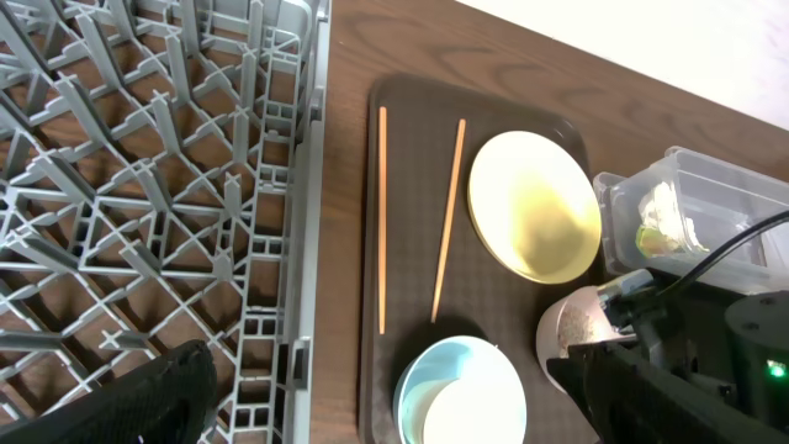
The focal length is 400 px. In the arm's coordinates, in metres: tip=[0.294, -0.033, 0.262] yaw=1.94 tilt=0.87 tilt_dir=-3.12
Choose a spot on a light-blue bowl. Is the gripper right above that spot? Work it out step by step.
Light-blue bowl: pixel (464, 358)
Where the gripper would land: (286, 365)
Gap right in the image: about 0.164 m
Gap up in the image: about 0.008 m
Image right, in the arm's axes = (cos(yaw), sin(yaw)) = (cos(1.94), sin(1.94)) = (-0.361, 0.933)
Image up, in the arm's axes = (-sin(yaw), cos(yaw)) = (-0.933, -0.361)
Move = gap right * image right + gap up * image up = 0.164 * (-0.361, 0.933) + 0.008 * (-0.933, -0.361) = (-0.067, 0.150) m
Goal = tip + move = (0.294, -0.033) + (-0.067, 0.150) = (0.227, 0.117) m
Length of the move = sqrt((-0.067)^2 + 0.150^2) = 0.164 m
Lined up (within 0.02 m)? 0.164 >= 0.02, so no
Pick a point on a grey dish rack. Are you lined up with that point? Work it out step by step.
Grey dish rack: pixel (149, 223)
Where the gripper would land: (286, 365)
Gap right in the image: about -0.107 m
Gap up in the image: about 0.105 m
Image right, in the arm's axes = (cos(yaw), sin(yaw)) = (cos(1.94), sin(1.94)) = (-0.361, 0.933)
Image up, in the arm's axes = (-sin(yaw), cos(yaw)) = (-0.933, -0.361)
Move = gap right * image right + gap up * image up = -0.107 * (-0.361, 0.933) + 0.105 * (-0.933, -0.361) = (-0.059, -0.138) m
Goal = tip + move = (0.294, -0.033) + (-0.059, -0.138) = (0.235, -0.171) m
Length of the move = sqrt((-0.059)^2 + (-0.138)^2) = 0.150 m
Lined up (within 0.02 m)? 0.150 >= 0.02, so no
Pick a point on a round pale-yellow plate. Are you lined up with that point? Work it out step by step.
Round pale-yellow plate: pixel (533, 202)
Where the gripper would land: (286, 365)
Gap right in the image: about 0.279 m
Gap up in the image: about 0.186 m
Image right, in the arm's axes = (cos(yaw), sin(yaw)) = (cos(1.94), sin(1.94)) = (-0.361, 0.933)
Image up, in the arm's axes = (-sin(yaw), cos(yaw)) = (-0.933, -0.361)
Move = gap right * image right + gap up * image up = 0.279 * (-0.361, 0.933) + 0.186 * (-0.933, -0.361) = (-0.274, 0.193) m
Goal = tip + move = (0.294, -0.033) + (-0.274, 0.193) = (0.020, 0.160) m
Length of the move = sqrt((-0.274)^2 + 0.193^2) = 0.335 m
Lined up (within 0.02 m)? 0.335 >= 0.02, so no
